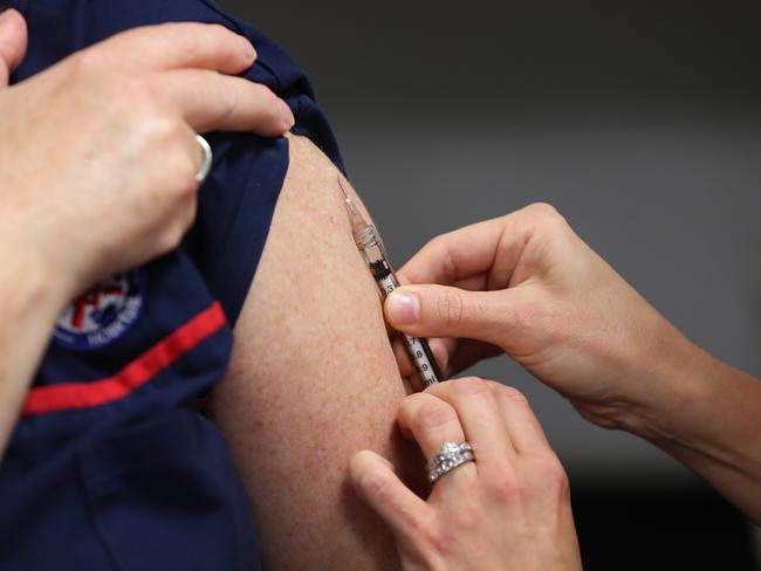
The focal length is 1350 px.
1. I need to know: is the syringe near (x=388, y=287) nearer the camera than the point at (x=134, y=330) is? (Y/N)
N
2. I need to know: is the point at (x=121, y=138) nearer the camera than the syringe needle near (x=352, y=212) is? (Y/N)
Y
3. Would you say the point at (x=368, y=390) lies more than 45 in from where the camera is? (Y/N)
N
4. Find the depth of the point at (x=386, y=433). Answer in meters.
0.487 m
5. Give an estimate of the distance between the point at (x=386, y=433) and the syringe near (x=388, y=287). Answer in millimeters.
58 mm
